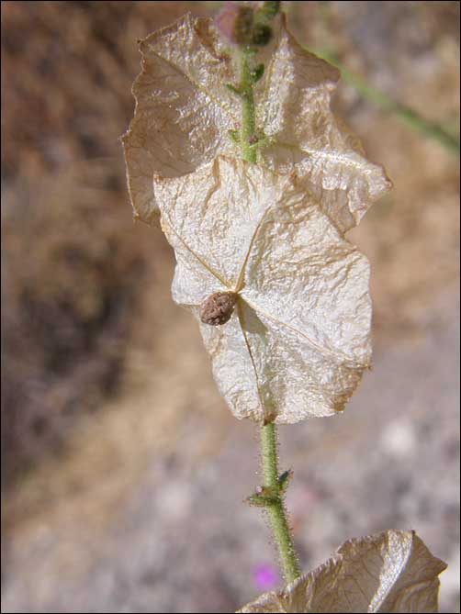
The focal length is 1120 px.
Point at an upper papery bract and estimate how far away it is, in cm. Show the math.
Position in the image: (213, 110)
Endpoints: (134, 84), (389, 182)
Apparent size = √((389 - 134)² + (182 - 84)²) = 273 px
Actual size ≈ 3.4 cm
Distance from the camera = focal length · actual size / apparent size = 1120 · 3.4 / 273 = 13.9 cm
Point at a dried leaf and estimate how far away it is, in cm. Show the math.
Position in the image: (272, 289)
Endpoints: (208, 164), (331, 414)
Apparent size = √((331 - 208)² + (414 - 164)²) = 279 px
Actual size ≈ 3.3 cm
Distance from the camera = focal length · actual size / apparent size = 1120 · 3.3 / 279 = 13.2 cm
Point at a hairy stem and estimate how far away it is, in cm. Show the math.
Position in the image: (268, 429)
Endpoints: (242, 51), (286, 580)
Apparent size = √((286 - 242)² + (580 - 51)²) = 531 px
Actual size ≈ 6.7 cm
Distance from the camera = focal length · actual size / apparent size = 1120 · 6.7 / 531 = 14.1 cm
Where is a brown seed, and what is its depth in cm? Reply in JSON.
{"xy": [218, 308], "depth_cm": 13.1}
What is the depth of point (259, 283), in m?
0.134
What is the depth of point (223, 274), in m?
0.136
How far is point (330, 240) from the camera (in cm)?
12.9
